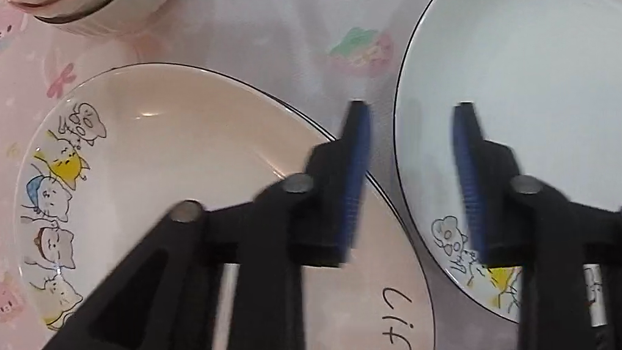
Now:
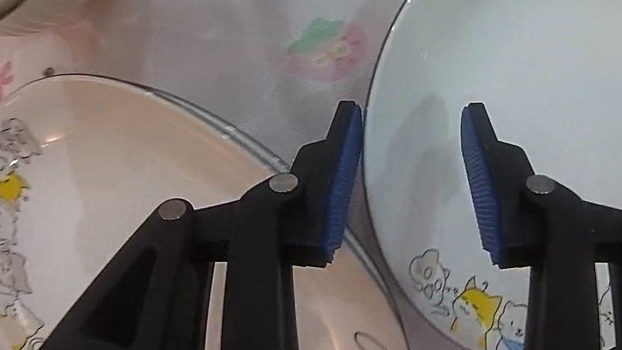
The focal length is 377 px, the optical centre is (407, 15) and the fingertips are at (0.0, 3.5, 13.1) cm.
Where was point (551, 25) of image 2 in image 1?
[551, 30]
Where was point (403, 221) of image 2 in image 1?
[425, 191]
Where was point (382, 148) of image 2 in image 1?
[408, 133]
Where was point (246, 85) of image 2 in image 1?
[296, 81]
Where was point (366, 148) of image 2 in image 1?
[396, 133]
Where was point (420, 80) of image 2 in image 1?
[437, 78]
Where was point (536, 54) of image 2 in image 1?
[538, 54]
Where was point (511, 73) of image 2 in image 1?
[516, 70]
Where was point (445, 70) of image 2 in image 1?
[460, 66]
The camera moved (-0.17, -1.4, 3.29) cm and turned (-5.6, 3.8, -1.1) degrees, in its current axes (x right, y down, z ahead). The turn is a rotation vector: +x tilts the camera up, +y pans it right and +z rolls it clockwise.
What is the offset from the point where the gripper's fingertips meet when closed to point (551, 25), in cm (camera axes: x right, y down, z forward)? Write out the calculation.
Same point in image 1: (551, 30)
Lens distortion: small
Corrected for the turn = (551, 30) rotated by (5.6, -3.8, 1.1) degrees = (523, -4)
Shift in y = -4 - 25 = -29 px
Pixels from centre = -4 - 15 = -19 px
Depth = (focal length × move down - pixels from centre × move ahead) / shift = (377 × (-1.4) - (-19) × 3.29) / (-29) = (-527.8 - (-62.51)) / (-29) = -465.29 / (-29) = 16.0 cm
Right of the camera ≈ 6.5 cm
Down from the camera ≈ 0.4 cm
Offset = (right, down, depth) - fingertips = (6.5, 0.4, 16.0) - (0.0, 3.5, 13.1) = (6.5, -3.1, 2.9) cm
Would the fingertips close on that exact spot? no
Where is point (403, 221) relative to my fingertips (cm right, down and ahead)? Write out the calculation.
Same point in image 1: (425, 191)
Lens distortion: too large to triangulate
Depth ≈ 11.4 cm
Right of the camera ≈ -0.1 cm
Down from the camera ≈ 7.0 cm
Offset = (right, down, depth) - fingertips = (-0.1, 7.0, 11.4) - (0.0, 3.5, 13.1) = (-0.1, 3.5, -1.7) cm
Would the fingertips close on that exact spot? no
